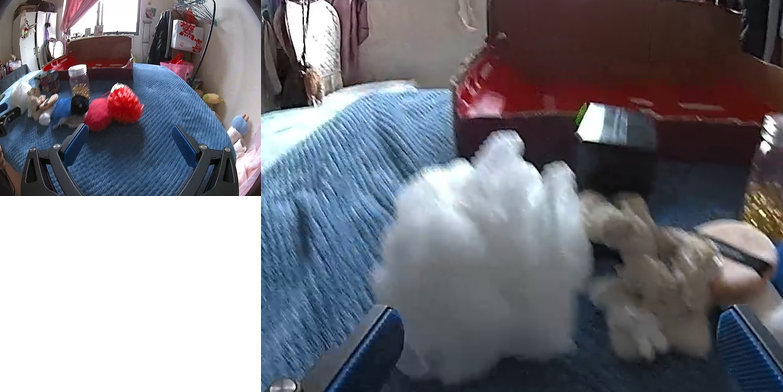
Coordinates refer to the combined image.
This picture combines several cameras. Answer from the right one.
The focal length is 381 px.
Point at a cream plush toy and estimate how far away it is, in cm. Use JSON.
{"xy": [658, 296], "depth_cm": 15.3}
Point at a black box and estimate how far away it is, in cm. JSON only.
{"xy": [615, 147], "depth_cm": 18.6}
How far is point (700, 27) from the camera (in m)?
0.504
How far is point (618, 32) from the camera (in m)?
0.510
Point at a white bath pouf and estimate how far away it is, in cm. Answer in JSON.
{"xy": [491, 271], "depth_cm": 12.8}
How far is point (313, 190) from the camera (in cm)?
25.8
